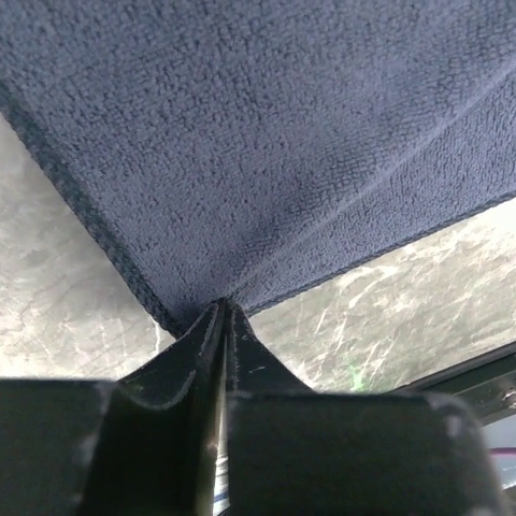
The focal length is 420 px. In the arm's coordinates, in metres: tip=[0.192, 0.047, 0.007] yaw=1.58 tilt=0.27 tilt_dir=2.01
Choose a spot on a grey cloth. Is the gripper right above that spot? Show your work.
Grey cloth: pixel (245, 149)
Spot straight below the gripper: (224, 305)
Error right in the image ≈ 0.007 m
Error up in the image ≈ 0.062 m
Image right, in the arm's axes = (cos(yaw), sin(yaw)) = (cos(1.58), sin(1.58)) = (-0.009, 1.000)
Image up, in the arm's axes = (-sin(yaw), cos(yaw)) = (-1.000, -0.009)
Move = error right × image right + error up × image up = 0.007 × (-0.009, 1.000) + 0.062 × (-1.000, -0.009) = (-0.062, 0.006) m
Target = tip + move = (0.192, 0.047) + (-0.062, 0.006) = (0.130, 0.053) m
Distance to move = √((-0.062)² + 0.006²) = 0.062 m
Lined up (within 0.02 m)? 0.062 ≥ 0.02, so no
